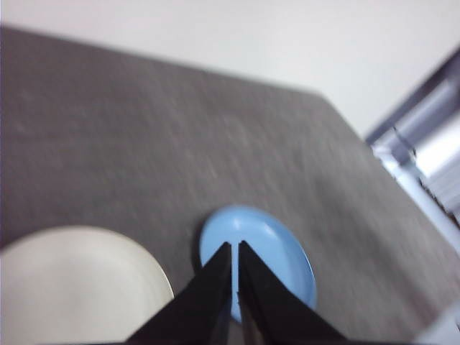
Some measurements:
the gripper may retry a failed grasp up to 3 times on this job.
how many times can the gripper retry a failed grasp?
it can retry up to 3 times.
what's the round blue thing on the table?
a plate or shallow dish
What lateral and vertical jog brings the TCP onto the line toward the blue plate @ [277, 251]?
Getting the TCP in line with the blue plate @ [277, 251] takes 6.9 centimeters right and 24.6 centimeters down.
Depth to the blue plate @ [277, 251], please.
The estimated depth of the blue plate @ [277, 251] from the camera is 54.9 centimeters.
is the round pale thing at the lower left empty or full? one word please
empty
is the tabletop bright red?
no, it's dark
